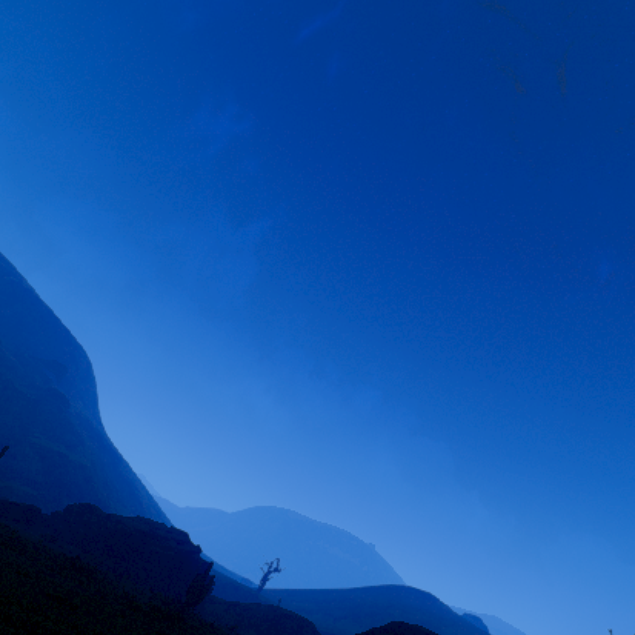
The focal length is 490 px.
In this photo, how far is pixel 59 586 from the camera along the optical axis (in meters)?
12.7

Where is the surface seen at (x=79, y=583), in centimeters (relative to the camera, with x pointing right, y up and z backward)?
(-795, -898, -1660)

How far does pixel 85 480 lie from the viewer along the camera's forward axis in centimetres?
7522

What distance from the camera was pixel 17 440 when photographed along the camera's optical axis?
234ft

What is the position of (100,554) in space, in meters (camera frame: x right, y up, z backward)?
(-16.24, -17.97, -37.33)

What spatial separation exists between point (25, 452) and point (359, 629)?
5495 cm

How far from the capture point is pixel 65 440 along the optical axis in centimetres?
8154

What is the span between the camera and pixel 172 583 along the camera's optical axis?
39.7 metres

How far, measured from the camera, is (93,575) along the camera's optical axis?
20.5 m

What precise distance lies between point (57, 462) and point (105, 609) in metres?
69.4

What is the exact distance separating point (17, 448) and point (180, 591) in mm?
43780

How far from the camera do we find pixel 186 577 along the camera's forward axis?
1537 inches

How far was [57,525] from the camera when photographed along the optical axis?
41005 millimetres

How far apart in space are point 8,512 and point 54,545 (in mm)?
5681

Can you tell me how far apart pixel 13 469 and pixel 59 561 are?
54.9m

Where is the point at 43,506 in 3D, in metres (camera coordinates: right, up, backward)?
(-34.92, -24.49, -64.40)

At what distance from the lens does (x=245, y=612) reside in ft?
154
